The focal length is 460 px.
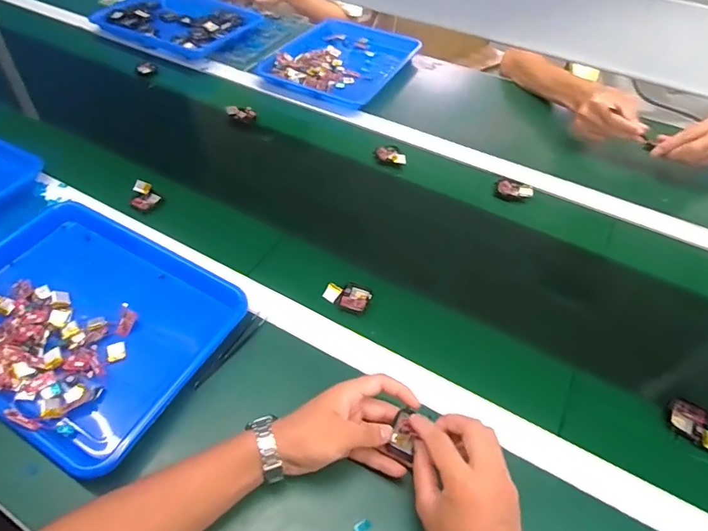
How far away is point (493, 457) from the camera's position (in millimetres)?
380

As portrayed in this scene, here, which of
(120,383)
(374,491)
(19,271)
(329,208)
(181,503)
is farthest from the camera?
(329,208)

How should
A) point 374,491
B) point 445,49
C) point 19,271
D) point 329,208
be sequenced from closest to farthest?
point 374,491
point 19,271
point 329,208
point 445,49

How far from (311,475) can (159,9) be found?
3.450 ft

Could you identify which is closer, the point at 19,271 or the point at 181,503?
the point at 181,503

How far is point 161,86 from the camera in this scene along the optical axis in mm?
883

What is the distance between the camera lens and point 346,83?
2.956 feet

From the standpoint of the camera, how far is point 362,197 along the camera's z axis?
898 millimetres

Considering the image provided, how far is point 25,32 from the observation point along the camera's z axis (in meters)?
1.26

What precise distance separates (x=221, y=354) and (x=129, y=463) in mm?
137

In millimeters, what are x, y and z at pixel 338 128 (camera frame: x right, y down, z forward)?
(-28, -240, 808)

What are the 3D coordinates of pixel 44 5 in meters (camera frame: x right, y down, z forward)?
(-0.891, -0.749, 1.268)

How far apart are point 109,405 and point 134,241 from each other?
22.1cm

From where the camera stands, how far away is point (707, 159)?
73.8 cm

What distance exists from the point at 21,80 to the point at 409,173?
127.7 centimetres

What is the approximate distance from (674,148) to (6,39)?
1616 mm

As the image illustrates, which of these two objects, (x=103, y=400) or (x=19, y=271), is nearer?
(x=103, y=400)

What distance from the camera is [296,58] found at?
92.7 centimetres

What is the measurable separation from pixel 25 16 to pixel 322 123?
1.05 metres

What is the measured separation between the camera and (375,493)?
438 mm

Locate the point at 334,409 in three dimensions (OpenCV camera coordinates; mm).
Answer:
(-18, 131, 421)

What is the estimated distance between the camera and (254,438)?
0.40m
